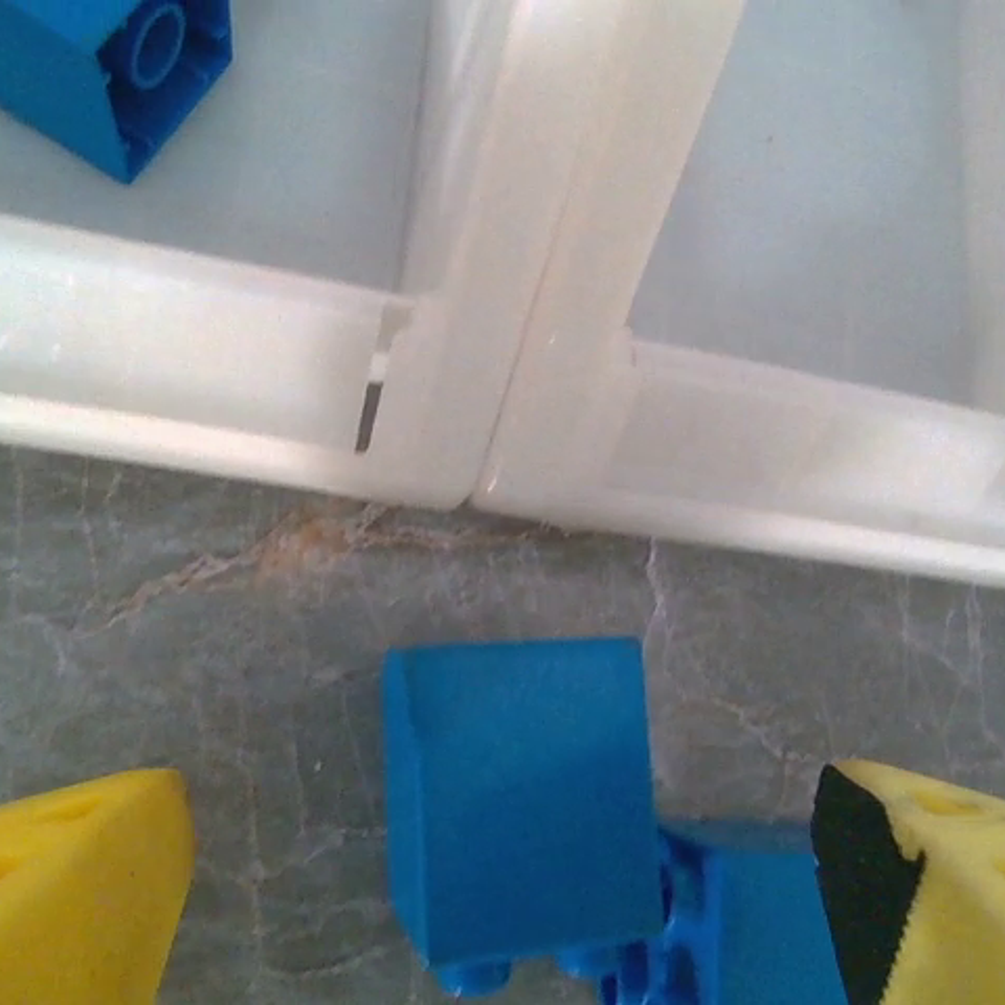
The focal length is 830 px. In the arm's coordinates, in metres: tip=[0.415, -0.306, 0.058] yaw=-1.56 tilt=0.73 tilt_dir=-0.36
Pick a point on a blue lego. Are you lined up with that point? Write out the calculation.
Blue lego: pixel (518, 742)
Where the gripper would land, going straight down: (473, 798)
Gap right in the picture ≈ 0.006 m
Gap up in the picture ≈ 0.007 m
Picture right, in the arm's axes = (cos(yaw), sin(yaw)) = (cos(-1.56), sin(-1.56)) = (0.011, -1.000)
Picture up, in the arm's axes = (-sin(yaw), cos(yaw)) = (1.000, 0.011)
Move = gap right × picture right + gap up × picture up = 0.006 × (0.011, -1.000) + 0.007 × (1.000, 0.011) = (0.007, -0.006) m
Goal = tip + move = (0.415, -0.306) + (0.007, -0.006) = (0.422, -0.312) m
Length of the move = √(0.007² + (-0.006)²) = 0.009 m
Lined up (within 0.02 m)? 0.009 < 0.02, so yes
